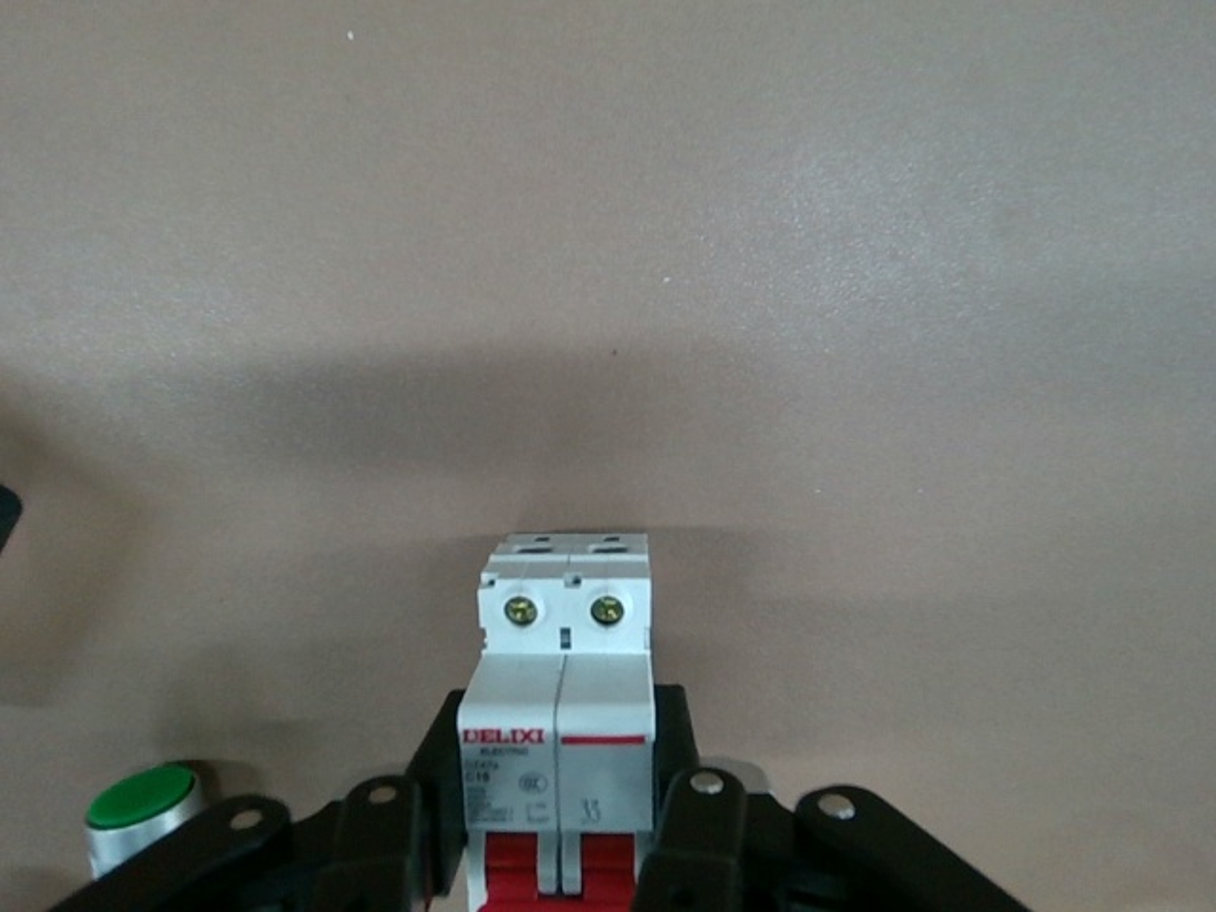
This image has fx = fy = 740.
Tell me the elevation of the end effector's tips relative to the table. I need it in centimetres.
3.7
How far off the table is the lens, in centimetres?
18.8
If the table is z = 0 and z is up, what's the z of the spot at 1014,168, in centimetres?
0.0
